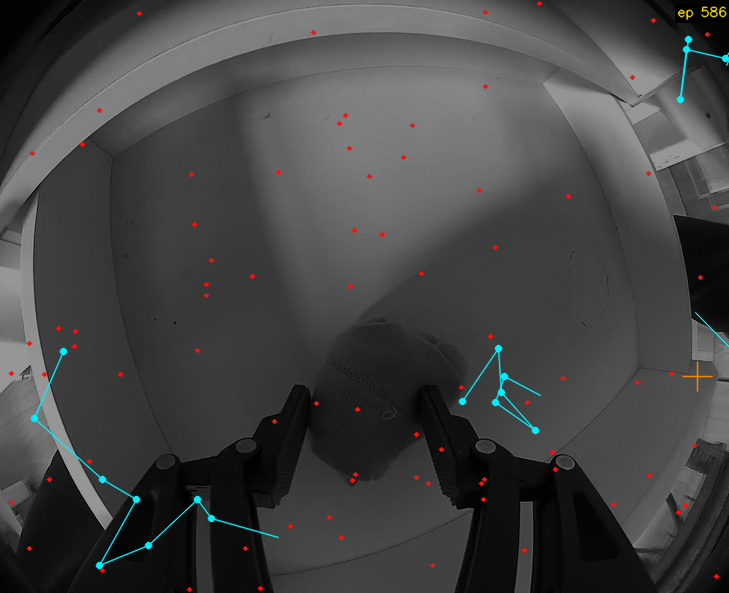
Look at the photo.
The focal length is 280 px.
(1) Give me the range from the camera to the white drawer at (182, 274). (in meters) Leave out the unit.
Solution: 0.138
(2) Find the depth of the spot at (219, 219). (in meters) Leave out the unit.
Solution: 0.141
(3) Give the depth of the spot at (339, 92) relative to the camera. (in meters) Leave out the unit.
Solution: 0.151
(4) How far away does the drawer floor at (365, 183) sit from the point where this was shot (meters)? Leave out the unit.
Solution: 0.152
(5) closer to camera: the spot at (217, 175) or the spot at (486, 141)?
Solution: spot at (217, 175)
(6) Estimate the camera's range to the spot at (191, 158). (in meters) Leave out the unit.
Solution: 0.137
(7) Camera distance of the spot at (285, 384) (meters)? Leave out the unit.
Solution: 0.147
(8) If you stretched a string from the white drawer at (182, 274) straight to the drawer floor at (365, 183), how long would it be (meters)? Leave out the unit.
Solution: 0.118
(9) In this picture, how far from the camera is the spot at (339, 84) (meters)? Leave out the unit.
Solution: 0.151
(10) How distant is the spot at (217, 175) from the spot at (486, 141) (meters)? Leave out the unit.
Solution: 0.188
